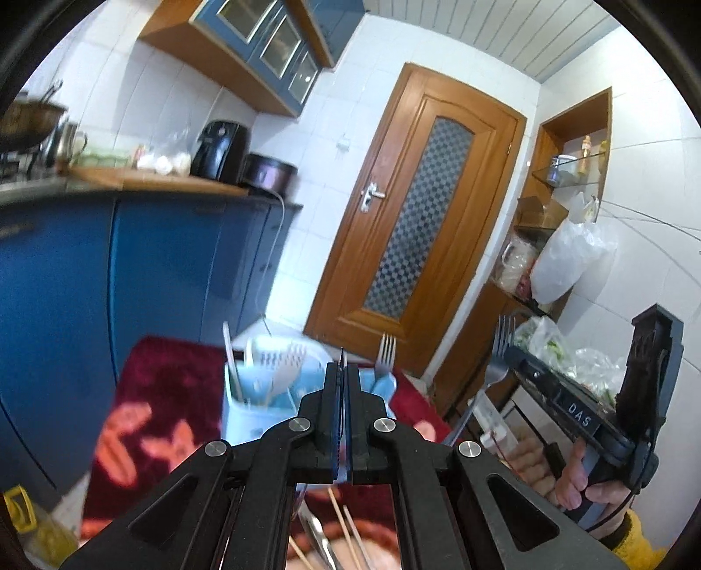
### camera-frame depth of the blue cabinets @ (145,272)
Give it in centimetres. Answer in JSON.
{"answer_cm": 56.9}

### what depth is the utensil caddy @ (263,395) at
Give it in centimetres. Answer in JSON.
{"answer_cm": 26.0}

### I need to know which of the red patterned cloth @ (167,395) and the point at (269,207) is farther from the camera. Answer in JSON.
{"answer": "point at (269,207)"}

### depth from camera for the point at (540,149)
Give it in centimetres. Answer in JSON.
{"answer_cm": 111.2}

